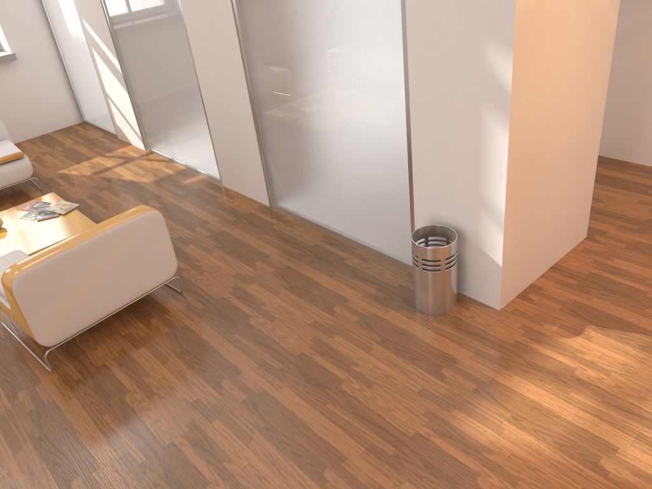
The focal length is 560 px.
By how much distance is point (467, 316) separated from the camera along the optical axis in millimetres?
3164

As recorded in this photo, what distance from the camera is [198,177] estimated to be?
17.4 feet

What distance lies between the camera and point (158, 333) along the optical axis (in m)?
3.36

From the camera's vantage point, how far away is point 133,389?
2972 millimetres

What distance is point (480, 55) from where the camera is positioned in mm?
2571

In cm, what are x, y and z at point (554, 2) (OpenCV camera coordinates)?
(103, -109, 254)

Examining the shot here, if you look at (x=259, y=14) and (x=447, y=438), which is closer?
(x=447, y=438)

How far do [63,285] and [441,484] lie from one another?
215cm

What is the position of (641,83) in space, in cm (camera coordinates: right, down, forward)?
(236, -121, 423)

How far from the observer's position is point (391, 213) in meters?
3.54

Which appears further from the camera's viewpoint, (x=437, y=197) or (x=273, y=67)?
(x=273, y=67)

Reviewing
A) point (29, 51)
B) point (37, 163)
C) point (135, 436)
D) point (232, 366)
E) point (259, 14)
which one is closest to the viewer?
point (135, 436)

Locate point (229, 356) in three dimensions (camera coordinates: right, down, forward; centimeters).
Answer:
(-53, 62, 311)

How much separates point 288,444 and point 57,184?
13.8 feet

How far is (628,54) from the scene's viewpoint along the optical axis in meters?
4.21

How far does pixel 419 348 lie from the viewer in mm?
2986

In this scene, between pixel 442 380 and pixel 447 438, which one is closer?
pixel 447 438

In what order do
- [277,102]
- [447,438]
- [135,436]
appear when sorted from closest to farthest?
1. [447,438]
2. [135,436]
3. [277,102]

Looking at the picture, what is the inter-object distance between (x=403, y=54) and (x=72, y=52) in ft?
16.7

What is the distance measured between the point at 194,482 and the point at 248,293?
1366mm

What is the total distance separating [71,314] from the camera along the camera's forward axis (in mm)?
3111

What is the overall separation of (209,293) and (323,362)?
1.04m

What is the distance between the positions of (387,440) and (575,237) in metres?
1.92
